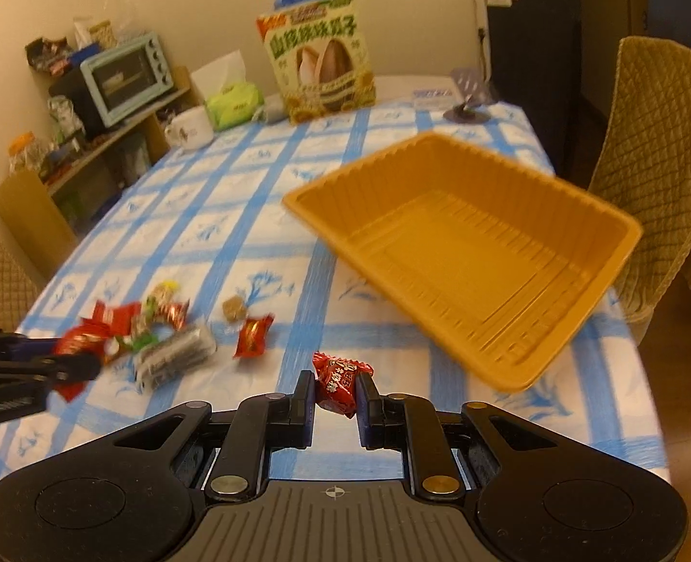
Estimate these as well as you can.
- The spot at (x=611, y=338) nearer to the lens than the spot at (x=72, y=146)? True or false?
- True.
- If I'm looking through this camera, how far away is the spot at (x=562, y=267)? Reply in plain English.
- Maybe 300 millimeters.
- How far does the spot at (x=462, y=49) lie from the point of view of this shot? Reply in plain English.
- I'd say 1082 millimeters.
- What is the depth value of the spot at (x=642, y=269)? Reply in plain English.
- 618 millimeters.
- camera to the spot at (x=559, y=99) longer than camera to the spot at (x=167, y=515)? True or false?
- True.
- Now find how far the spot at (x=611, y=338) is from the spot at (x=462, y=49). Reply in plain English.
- Somewhere around 1249 millimeters.
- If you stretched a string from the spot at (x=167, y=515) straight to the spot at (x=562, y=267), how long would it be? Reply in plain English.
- Best guess: 352 millimeters.
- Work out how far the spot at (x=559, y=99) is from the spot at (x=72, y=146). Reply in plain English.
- Close to 1564 millimeters.
